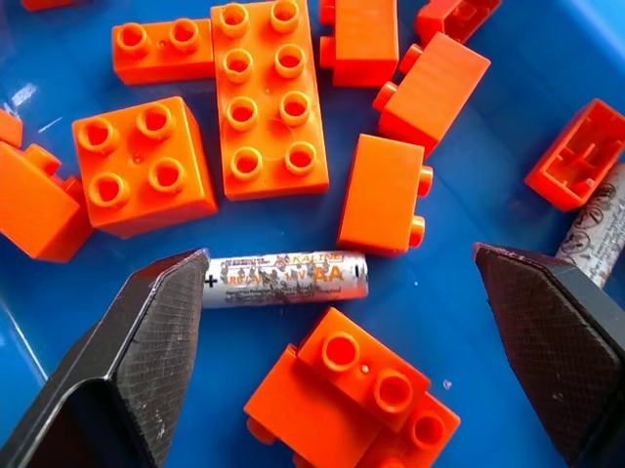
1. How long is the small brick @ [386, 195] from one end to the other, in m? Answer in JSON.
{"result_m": 0.033}
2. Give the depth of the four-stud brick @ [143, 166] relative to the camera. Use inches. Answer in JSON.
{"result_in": 4.2}
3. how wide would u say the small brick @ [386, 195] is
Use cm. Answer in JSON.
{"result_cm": 1.9}
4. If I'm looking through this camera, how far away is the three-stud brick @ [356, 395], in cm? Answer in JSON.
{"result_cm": 9.5}
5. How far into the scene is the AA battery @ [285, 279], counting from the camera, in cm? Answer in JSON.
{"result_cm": 10.8}
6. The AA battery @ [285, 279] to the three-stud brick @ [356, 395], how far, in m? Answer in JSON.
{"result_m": 0.035}
